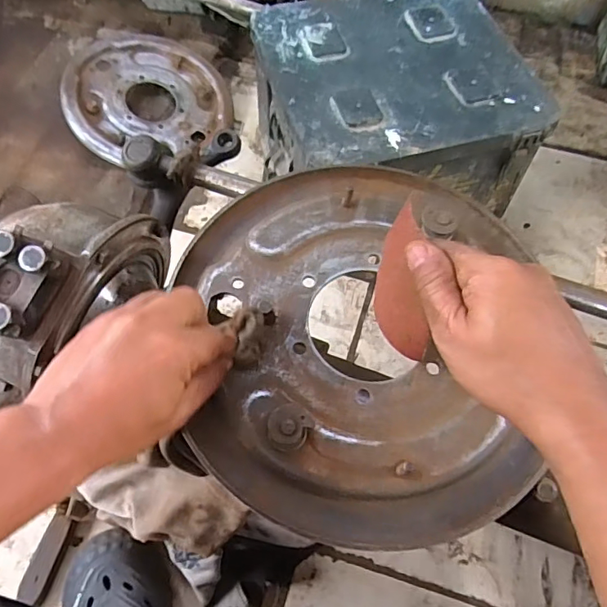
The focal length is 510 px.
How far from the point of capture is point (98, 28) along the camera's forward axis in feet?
3.491

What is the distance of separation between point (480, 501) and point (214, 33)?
101.7cm

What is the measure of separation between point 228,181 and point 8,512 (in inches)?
13.01

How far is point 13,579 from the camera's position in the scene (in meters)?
0.623

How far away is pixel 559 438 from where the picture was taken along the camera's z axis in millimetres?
234

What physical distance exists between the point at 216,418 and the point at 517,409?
7.91 inches

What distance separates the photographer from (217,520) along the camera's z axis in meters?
0.538

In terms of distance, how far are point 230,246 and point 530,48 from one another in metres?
0.950

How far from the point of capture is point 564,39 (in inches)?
41.74

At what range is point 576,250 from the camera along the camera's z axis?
852mm

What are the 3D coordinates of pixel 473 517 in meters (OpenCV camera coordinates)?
(0.114, 0.144, 0.345)

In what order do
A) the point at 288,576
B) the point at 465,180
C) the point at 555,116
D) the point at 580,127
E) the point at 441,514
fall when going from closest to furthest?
the point at 441,514
the point at 288,576
the point at 555,116
the point at 465,180
the point at 580,127

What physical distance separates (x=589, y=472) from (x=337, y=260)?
0.238m

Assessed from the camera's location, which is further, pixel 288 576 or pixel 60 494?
pixel 288 576

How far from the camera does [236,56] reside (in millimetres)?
1057

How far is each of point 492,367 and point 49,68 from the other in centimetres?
108.0

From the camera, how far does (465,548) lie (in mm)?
649

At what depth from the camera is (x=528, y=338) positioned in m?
0.248

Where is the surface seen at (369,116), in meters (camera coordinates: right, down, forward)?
(0.089, -0.252, 0.690)

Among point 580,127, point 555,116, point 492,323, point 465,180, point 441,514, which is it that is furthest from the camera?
point 580,127

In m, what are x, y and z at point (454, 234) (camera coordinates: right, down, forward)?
(0.123, -0.057, 0.419)

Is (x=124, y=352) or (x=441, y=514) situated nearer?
(x=124, y=352)

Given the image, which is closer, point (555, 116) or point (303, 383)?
point (303, 383)
